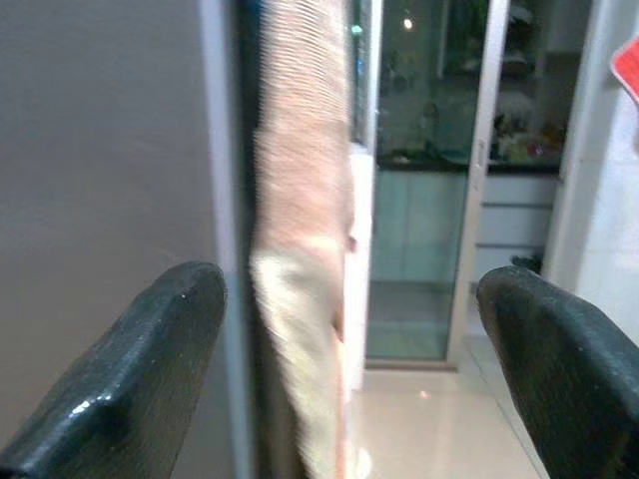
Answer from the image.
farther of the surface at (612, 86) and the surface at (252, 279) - The surface at (612, 86).
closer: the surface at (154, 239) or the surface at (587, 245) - The surface at (154, 239).
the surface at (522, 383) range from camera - 3 inches.
